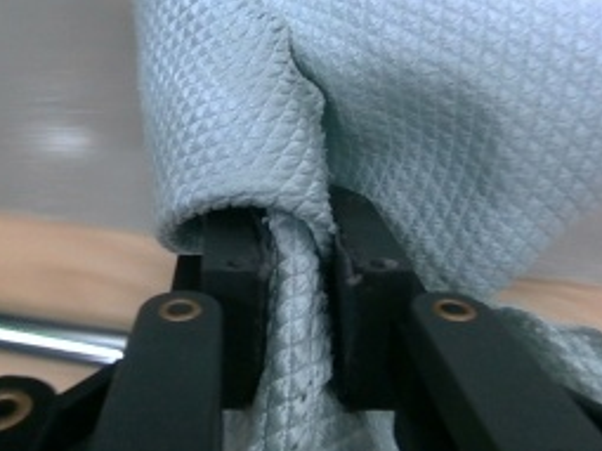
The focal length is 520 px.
Q1. What's the depth to the pale blue-green waffle-textured cloth at [452, 97]? Use m.
A1. 0.087 meters

Q2. Distance of the point at [289, 315] from the lens? Use m.
A2. 0.082 meters

Q3. is the point at [419, 447] closer than 0.1 meters to the camera
A3. yes

Q4. what is the distance from camera to the point at [506, 331] minus the distance to the point at [119, 449]
Use m.
A4. 0.023 meters

Q5. What is the distance between the camera and the point at [511, 355]? Use m.
A5. 0.065 meters

Q6. what depth is the point at [234, 341] at
Use m.
A6. 0.076 meters

